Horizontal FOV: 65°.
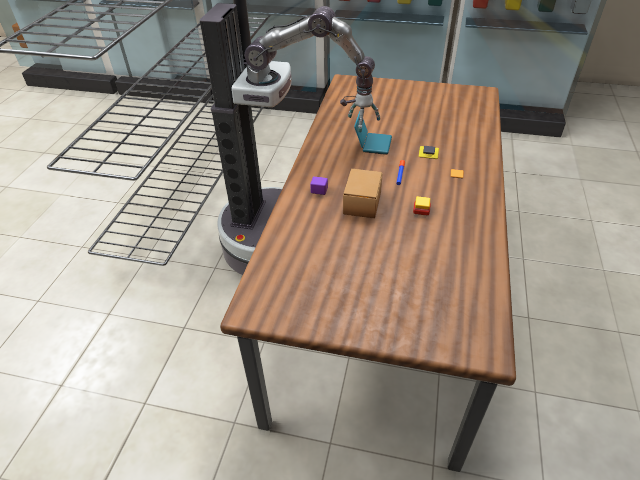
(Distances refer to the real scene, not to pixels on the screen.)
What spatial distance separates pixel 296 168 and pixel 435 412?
1152 mm

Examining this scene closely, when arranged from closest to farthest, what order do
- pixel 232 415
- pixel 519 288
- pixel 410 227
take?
1. pixel 410 227
2. pixel 232 415
3. pixel 519 288

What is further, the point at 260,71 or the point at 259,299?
the point at 260,71

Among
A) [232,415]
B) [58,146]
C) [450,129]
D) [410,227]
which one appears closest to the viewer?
[410,227]

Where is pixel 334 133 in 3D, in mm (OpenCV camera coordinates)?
(65, -476, 2233)

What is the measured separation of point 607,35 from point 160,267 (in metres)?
3.698

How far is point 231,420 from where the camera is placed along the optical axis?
2042 millimetres

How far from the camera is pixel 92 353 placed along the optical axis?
90.22 inches

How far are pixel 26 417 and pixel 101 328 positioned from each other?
1.575 feet

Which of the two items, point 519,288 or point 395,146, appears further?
point 519,288

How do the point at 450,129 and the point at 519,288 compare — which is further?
the point at 519,288

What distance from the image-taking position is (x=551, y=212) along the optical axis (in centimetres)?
293.6

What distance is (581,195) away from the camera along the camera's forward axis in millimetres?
3044

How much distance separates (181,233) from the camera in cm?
287.1

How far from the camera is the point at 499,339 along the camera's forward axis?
1.421m

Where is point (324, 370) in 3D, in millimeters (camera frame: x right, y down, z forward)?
(20, 576, 2202)

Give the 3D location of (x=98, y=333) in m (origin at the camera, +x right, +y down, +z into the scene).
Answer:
(-1.053, 0.445, 2.373)

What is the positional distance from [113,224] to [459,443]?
223.6 centimetres

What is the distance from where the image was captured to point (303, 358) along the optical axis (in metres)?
2.249

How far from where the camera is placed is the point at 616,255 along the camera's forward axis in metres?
2.672

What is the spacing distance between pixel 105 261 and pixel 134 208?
17.70 inches

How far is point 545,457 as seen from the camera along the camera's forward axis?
6.258ft

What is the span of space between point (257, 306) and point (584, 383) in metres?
1.508
